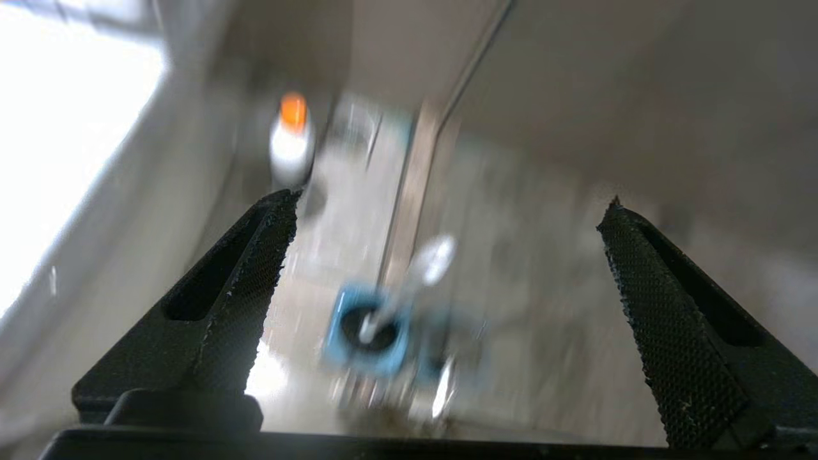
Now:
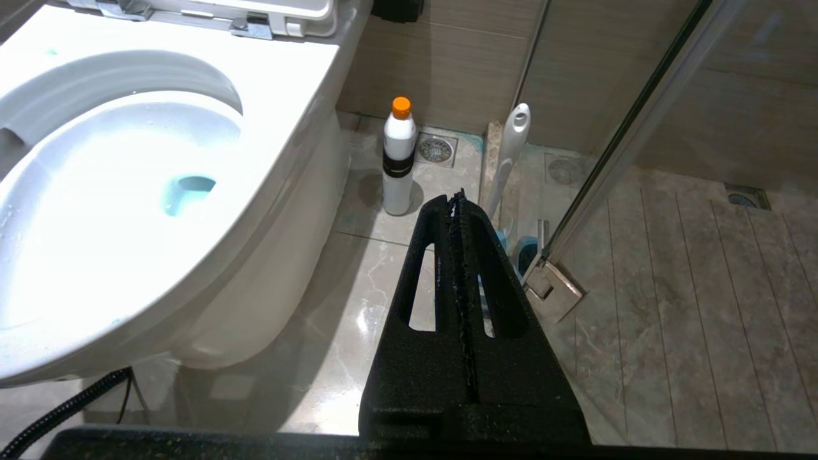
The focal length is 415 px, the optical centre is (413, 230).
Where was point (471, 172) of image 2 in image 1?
[392, 166]
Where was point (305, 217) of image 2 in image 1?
[152, 239]
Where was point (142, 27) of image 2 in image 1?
out of view
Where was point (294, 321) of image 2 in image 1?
hidden
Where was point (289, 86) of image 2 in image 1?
[62, 129]
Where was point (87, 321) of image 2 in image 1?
out of view
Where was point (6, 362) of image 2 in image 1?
out of view
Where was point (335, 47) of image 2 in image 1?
[163, 50]
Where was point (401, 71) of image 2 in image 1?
[313, 22]
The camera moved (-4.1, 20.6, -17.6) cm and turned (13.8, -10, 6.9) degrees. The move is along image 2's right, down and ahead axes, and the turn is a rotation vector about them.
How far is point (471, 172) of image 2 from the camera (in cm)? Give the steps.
In image 1: (392, 166)
Lens distortion: small
Corrected for the turn = (392, 166) rotated by (-13.8, 10, -6.9) degrees = (463, 265)
Parallax in y = 265 - 172 = 93 px
Pixels from centre = 265 - 230 = 35 px
Depth = (focal length * move down - pixels from centre * move ahead) / parallax = (415 * 20.6 - 35 * (-17.6)) / 93 = (8549 - (-616)) / 93 = 9165 / 93 = 98.5 cm
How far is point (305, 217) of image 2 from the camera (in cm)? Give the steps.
In image 1: (152, 239)
Lens distortion: small
Corrected for the turn = (152, 239) rotated by (-13.8, 10, -6.9) degrees = (244, 362)
Parallax in y = 362 - 217 = 145 px
Pixels from centre = 362 - 230 = 132 px
Depth = (focal length * move down - pixels from centre * move ahead) / parallax = (415 * 20.6 - 132 * (-17.6)) / 145 = (8549 - (-2323.2)) / 145 = 10872.2 / 145 = 75.0 cm
